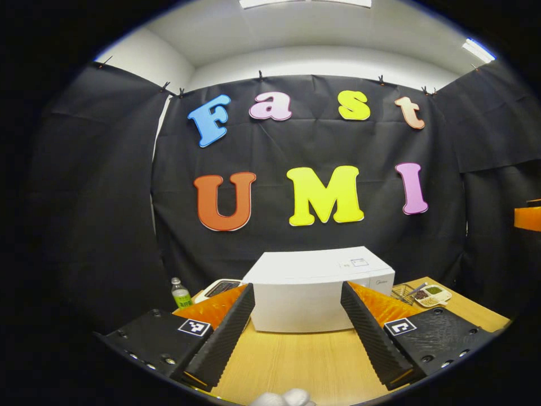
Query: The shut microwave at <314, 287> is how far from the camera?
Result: 35.8 centimetres
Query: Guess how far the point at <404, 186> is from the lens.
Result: 68.3 centimetres
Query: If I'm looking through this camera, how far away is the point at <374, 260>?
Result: 41.8 centimetres
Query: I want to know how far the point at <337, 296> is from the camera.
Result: 35.0 centimetres
